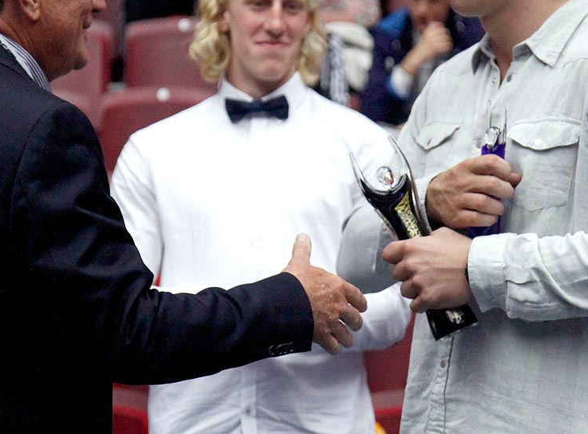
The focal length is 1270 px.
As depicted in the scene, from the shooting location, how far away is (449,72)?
215 cm

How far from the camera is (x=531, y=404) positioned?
1808 millimetres

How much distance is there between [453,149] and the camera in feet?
6.73

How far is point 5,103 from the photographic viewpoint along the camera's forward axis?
1.79m

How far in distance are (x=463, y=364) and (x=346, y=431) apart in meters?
0.74

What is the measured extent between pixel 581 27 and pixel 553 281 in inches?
16.0

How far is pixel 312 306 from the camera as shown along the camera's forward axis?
1981 millimetres

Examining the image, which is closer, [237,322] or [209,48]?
[237,322]

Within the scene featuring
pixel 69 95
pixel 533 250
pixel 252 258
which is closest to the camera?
pixel 533 250

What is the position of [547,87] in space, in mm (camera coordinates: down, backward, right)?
(-189, -1852, 368)

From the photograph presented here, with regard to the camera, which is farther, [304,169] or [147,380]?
[304,169]

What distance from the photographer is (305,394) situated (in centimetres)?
260

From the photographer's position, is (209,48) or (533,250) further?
(209,48)

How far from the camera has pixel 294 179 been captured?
2684mm

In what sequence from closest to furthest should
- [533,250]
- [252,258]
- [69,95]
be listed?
[533,250], [252,258], [69,95]

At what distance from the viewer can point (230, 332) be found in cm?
189

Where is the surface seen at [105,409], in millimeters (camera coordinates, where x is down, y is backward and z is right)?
(290, -1905, -283)

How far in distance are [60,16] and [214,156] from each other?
0.80 meters

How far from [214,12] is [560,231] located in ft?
4.56

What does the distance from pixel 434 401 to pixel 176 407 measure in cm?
84

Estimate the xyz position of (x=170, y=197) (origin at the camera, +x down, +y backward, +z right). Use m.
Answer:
(-0.04, -2.68, -0.26)

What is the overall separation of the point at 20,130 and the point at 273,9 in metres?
1.23

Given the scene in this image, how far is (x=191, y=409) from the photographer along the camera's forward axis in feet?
8.55
